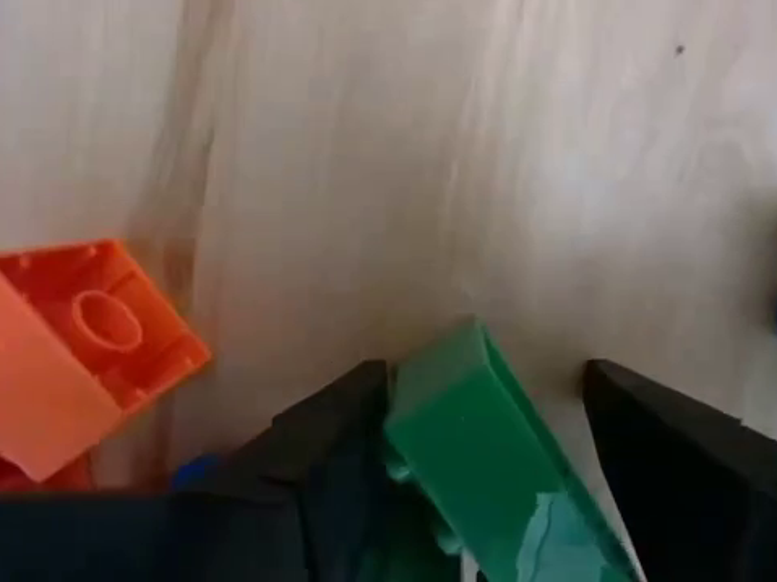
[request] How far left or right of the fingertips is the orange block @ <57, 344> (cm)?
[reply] Close to 6.7 centimeters to the left.
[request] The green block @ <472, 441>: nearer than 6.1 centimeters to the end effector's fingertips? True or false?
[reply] True.
